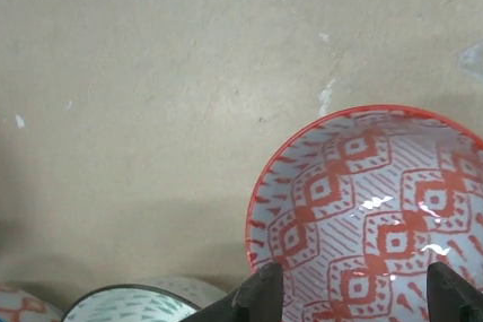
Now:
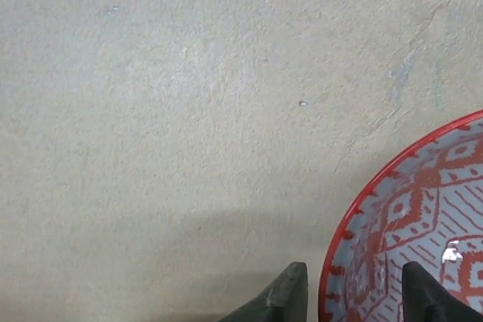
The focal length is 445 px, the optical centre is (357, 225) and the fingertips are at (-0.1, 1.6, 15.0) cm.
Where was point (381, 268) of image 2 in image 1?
[312, 234]
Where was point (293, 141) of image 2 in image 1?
[258, 146]
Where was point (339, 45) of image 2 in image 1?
[283, 79]
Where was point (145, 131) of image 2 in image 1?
[163, 143]
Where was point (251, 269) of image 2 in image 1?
[235, 240]
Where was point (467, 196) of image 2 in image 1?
[374, 181]
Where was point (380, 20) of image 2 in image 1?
[308, 61]
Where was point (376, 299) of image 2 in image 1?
[308, 256]
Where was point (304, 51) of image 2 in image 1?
[260, 84]
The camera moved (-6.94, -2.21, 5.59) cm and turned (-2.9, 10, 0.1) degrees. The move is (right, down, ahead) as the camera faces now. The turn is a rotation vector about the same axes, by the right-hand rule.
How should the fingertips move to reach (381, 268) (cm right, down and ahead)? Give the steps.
In image 1: (312, 234)
Lens distortion: small
Without the rotation = (312, 234) rotated by (2.9, -10, -0.1) degrees = (231, 211)
Shift in x = 231 - 381 = -150 px
Pixels from centre = 231 - 357 = -126 px
Depth = (focal length * move right - pixels from centre * move ahead) / shift = (445 * (-6.94) - (-126) * 5.59) / (-150) = (-3088.3 - (-704.34)) / (-150) = -2383.96 / (-150) = 15.9 cm
Right of the camera = (x - centre x) * depth / focal length = (381 - 357) * 15.9 / 445 = 0.9 cm
Down from the camera = (y - centre y) * depth / focal length = (268 - 225) * 15.9 / 445 = 1.5 cm
From the fingertips = (right, down, depth) - fingertips = (0.9, 1.5, 15.9) - (-0.1, 1.6, 15.0) = (1.0, -0.1, 0.9) cm
Is that point where the fingertips would close? maybe
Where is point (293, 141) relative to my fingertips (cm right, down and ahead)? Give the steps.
In image 1: (258, 146)
Lens distortion: small
Without the rotation = (258, 146) rotated by (2.9, -10, -0.1) degrees = (171, 117)
Shift in x = 171 - 293 = -122 px
Pixels from centre = 171 - 357 = -186 px
Depth = (focal length * move right - pixels from centre * move ahead) / shift = (445 * (-6.94) - (-186) * 5.59) / (-122) = (-3088.3 - (-1039.74)) / (-122) = -2048.56 / (-122) = 16.8 cm
Right of the camera = (x - centre x) * depth / focal length = (293 - 357) * 16.8 / 445 = -2.4 cm
Down from the camera = (y - centre y) * depth / focal length = (141 - 225) * 16.8 / 445 = -3.2 cm
From the fingertips = (right, down, depth) - fingertips = (-2.4, -3.2, 16.8) - (-0.1, 1.6, 15.0) = (-2.3, -4.8, 1.8) cm
Is that point where the fingertips would close? no
